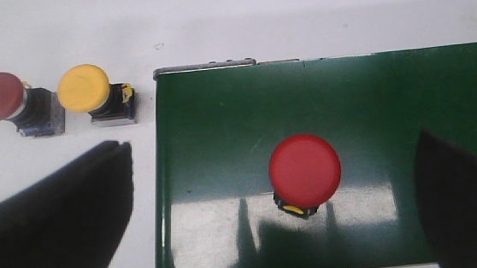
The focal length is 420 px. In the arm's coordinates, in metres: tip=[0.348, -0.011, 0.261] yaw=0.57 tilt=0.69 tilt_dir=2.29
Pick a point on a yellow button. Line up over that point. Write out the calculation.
Yellow button: at (84, 87)
Where the gripper would land: (290, 201)
Error right in the image: about -0.156 m
Error up in the image: about 0.079 m
Image right, in the arm's axes = (cos(yaw), sin(yaw)) = (cos(0.57), sin(0.57)) = (0.842, 0.540)
Image up, in the arm's axes = (-sin(yaw), cos(yaw)) = (-0.540, 0.842)
Move = error right * image right + error up * image up = -0.156 * (0.842, 0.540) + 0.079 * (-0.540, 0.842) = (-0.174, -0.018) m
Goal = tip + move = (0.348, -0.011) + (-0.174, -0.018) = (0.174, -0.029) m
Length of the move = sqrt((-0.174)^2 + (-0.018)^2) = 0.175 m
Lined up already (within 0.02 m)? 0.175 >= 0.02, so no
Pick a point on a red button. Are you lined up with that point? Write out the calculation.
Red button: at (304, 164)
Where the gripper would land: (290, 201)
Error right in the image: about 0.007 m
Error up in the image: about 0.019 m
Image right, in the arm's axes = (cos(yaw), sin(yaw)) = (cos(0.57), sin(0.57)) = (0.842, 0.540)
Image up, in the arm's axes = (-sin(yaw), cos(yaw)) = (-0.540, 0.842)
Move = error right * image right + error up * image up = 0.007 * (0.842, 0.540) + 0.019 * (-0.540, 0.842) = (-0.004, 0.020) m
Goal = tip + move = (0.348, -0.011) + (-0.004, 0.020) = (0.344, 0.009) m
Length of the move = sqrt((-0.004)^2 + 0.020^2) = 0.02040 m
Lined up (within 0.02 m)? 0.02040 >= 0.02, so no
